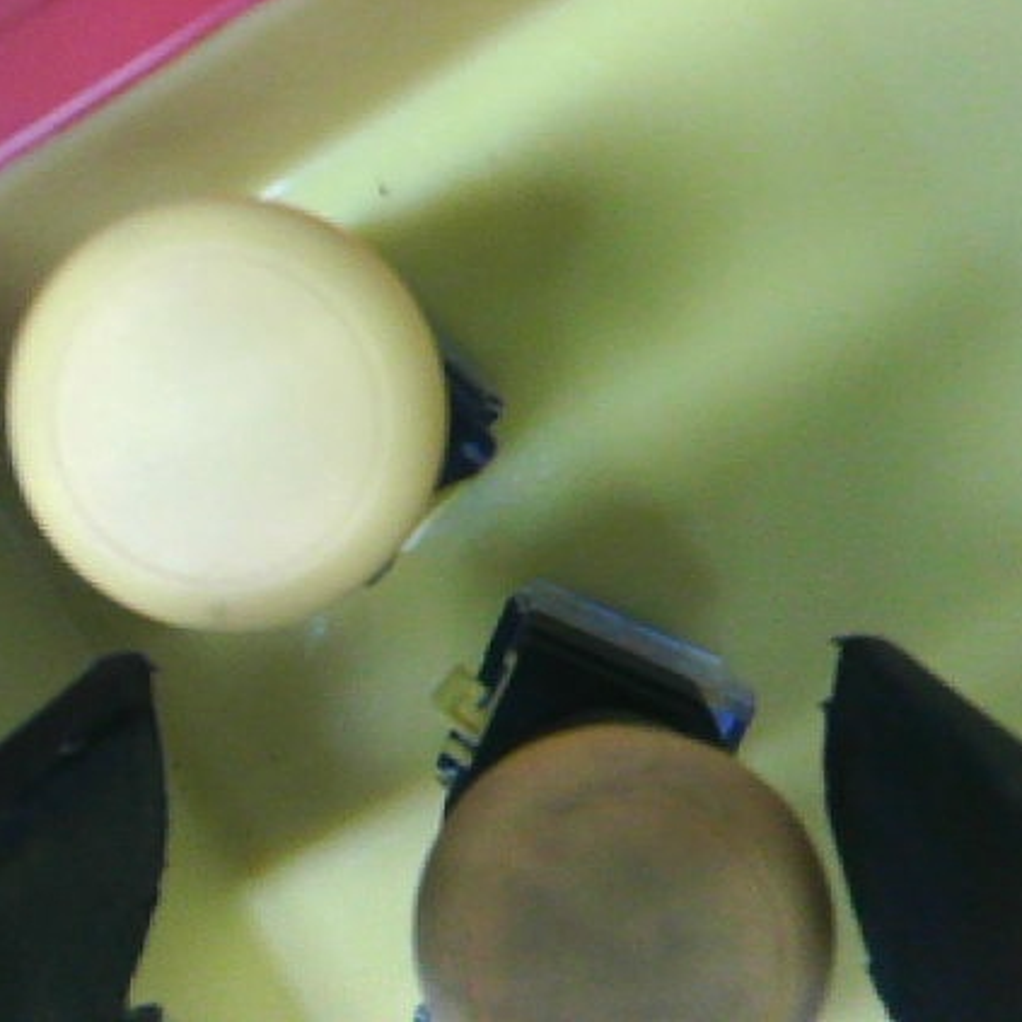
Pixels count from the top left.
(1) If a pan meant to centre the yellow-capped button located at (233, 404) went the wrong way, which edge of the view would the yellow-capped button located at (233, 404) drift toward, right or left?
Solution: Left.
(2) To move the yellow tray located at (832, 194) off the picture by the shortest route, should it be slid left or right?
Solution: Right.
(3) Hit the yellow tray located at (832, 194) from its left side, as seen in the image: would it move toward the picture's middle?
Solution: No.
